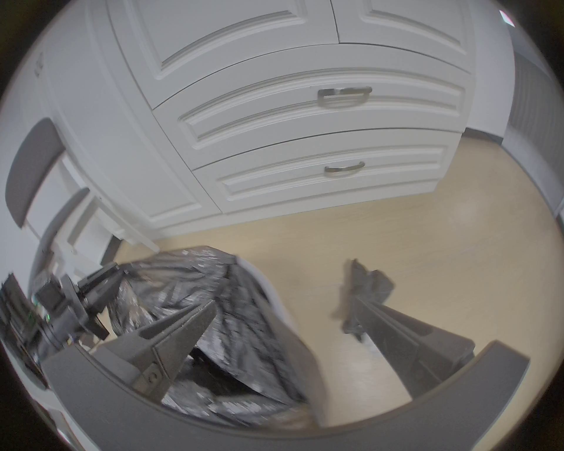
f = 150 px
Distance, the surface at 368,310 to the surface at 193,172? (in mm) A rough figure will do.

453 mm

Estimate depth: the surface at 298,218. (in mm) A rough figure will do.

517 mm

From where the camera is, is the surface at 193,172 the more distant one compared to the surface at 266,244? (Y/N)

N

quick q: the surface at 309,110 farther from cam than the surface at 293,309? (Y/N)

N

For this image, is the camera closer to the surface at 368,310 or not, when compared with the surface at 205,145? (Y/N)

Y

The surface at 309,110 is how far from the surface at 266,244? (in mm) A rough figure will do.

385 mm

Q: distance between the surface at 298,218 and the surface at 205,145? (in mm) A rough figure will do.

355 mm

